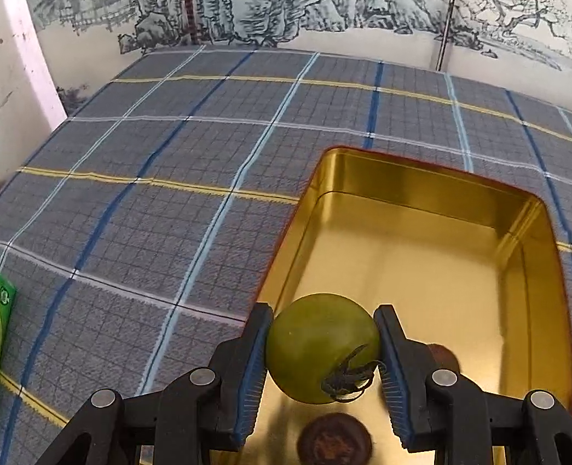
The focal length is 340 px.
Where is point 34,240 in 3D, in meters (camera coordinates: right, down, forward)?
(-0.247, 0.009, 0.260)

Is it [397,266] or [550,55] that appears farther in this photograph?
[550,55]

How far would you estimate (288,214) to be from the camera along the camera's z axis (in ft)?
0.869

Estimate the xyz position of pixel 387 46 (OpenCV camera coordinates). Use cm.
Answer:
(18.1, -34.7, 53.8)

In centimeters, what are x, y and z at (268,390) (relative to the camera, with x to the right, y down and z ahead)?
(-1.2, 9.2, 18.0)

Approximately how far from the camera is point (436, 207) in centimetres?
24.9

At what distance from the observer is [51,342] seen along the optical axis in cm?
19.9

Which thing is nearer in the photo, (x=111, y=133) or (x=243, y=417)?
(x=243, y=417)

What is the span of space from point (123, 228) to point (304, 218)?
0.515ft

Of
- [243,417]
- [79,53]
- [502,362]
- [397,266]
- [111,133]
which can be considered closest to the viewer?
[243,417]

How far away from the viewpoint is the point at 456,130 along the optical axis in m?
0.334

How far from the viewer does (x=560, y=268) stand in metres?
0.159

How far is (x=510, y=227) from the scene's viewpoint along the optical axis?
0.755 feet

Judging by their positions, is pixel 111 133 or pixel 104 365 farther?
pixel 111 133

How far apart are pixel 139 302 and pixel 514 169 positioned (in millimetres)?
370

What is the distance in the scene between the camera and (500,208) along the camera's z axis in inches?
8.81

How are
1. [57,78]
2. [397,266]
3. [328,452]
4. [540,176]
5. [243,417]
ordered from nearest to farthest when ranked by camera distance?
[243,417] → [328,452] → [397,266] → [540,176] → [57,78]

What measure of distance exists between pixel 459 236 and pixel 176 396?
0.237 meters

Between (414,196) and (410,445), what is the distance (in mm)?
216

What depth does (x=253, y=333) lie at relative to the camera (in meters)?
0.098

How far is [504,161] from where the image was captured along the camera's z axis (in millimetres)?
300

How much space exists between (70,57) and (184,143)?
656 mm

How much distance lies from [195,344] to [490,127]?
389 millimetres
